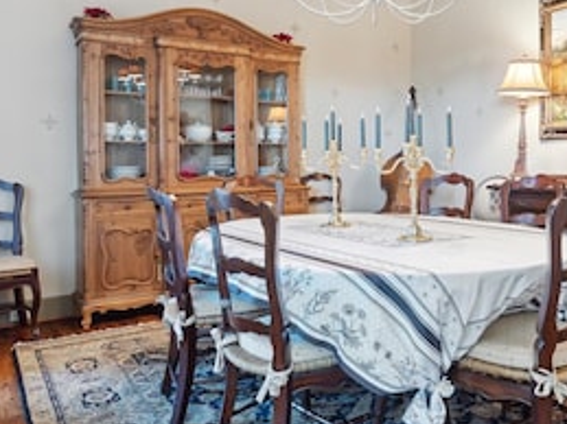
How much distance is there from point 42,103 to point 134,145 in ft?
1.96

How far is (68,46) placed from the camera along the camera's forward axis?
4.01m

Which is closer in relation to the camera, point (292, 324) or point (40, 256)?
point (292, 324)

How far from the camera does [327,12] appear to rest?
4.66m

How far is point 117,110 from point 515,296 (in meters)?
2.99

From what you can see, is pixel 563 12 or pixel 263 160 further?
pixel 263 160

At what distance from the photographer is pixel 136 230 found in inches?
152

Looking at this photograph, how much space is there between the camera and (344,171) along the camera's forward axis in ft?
16.4

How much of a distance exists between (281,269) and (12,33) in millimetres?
2922

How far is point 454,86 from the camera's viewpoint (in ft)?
15.4

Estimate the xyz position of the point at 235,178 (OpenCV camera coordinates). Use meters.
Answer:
(-0.28, -0.24, 4.13)

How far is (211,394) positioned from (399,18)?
3.74 metres

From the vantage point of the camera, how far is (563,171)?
3744 millimetres

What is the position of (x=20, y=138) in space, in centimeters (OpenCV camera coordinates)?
(-153, -47, 396)

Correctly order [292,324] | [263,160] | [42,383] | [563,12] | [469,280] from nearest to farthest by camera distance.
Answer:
[469,280]
[292,324]
[42,383]
[563,12]
[263,160]

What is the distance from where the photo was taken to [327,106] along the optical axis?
486 centimetres

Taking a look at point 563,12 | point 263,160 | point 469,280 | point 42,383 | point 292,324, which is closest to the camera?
point 469,280

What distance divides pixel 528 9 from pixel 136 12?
2736mm

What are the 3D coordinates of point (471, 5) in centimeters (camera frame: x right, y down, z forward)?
(152, -167, 447)

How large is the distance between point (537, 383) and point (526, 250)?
46 centimetres

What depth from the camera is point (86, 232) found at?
3767 millimetres

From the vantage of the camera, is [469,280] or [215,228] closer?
[469,280]

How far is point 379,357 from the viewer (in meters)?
1.63
